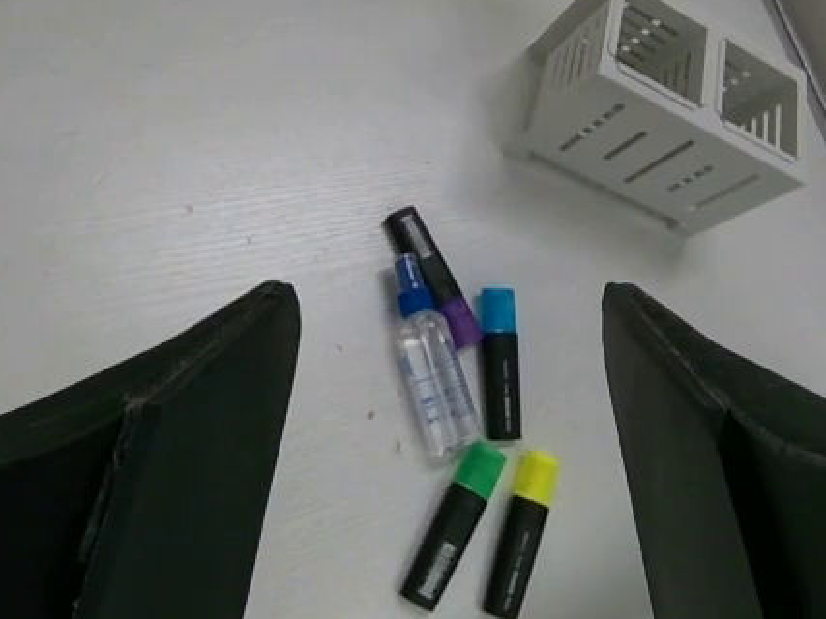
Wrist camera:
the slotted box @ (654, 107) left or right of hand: right
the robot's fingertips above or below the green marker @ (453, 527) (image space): above
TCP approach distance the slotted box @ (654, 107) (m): 0.29
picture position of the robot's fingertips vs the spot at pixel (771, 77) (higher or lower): lower
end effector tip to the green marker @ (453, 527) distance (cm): 36
